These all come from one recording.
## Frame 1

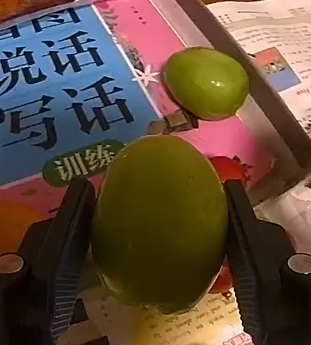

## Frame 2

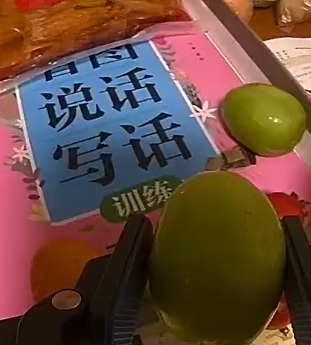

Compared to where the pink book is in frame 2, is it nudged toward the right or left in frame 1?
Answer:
Left.
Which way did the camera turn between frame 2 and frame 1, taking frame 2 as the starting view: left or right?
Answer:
Right.
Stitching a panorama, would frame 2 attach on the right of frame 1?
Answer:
No.
